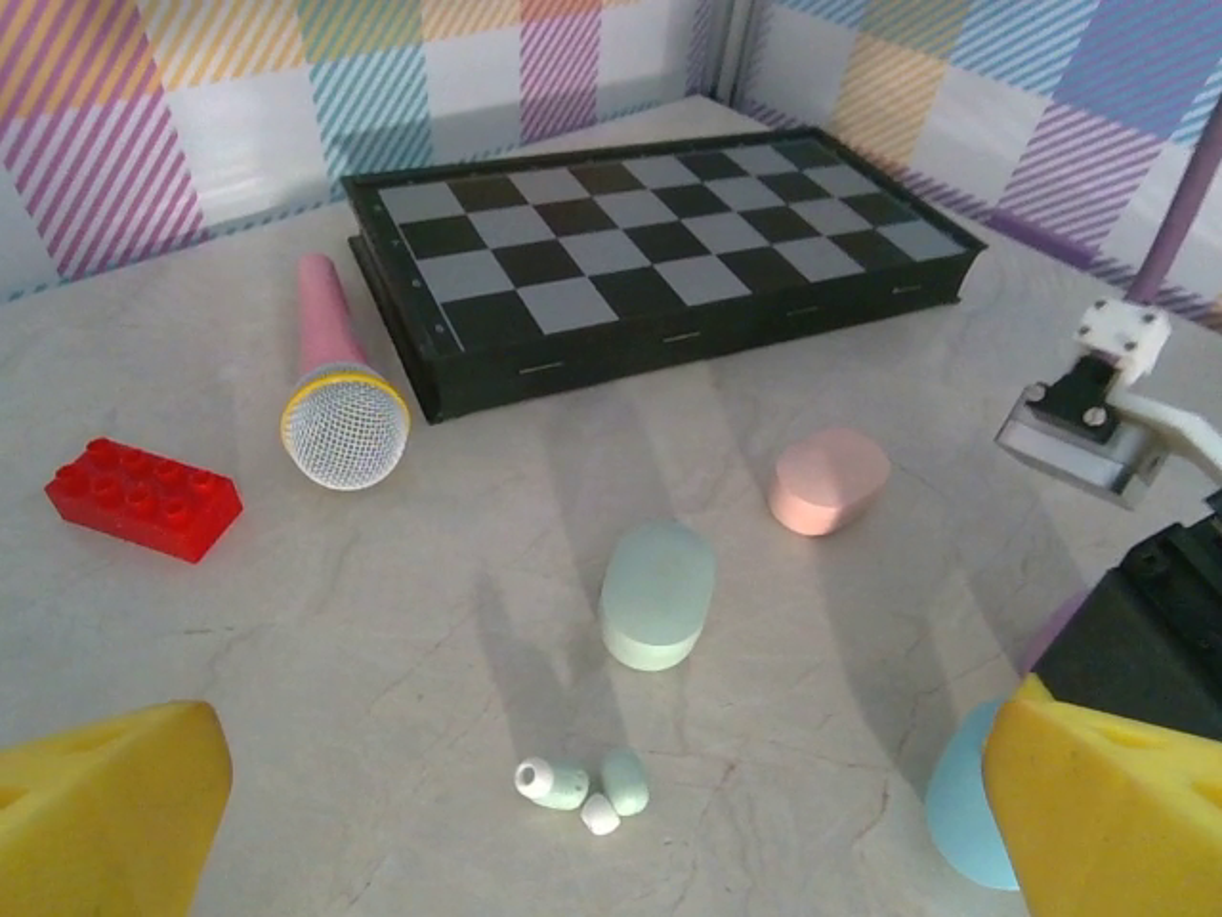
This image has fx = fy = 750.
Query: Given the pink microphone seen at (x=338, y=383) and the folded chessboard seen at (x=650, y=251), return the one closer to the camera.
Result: the pink microphone
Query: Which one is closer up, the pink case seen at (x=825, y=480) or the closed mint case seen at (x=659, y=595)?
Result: the closed mint case
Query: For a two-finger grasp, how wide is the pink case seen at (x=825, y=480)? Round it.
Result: about 0.04 m
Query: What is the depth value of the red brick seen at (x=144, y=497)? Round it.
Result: about 0.29 m
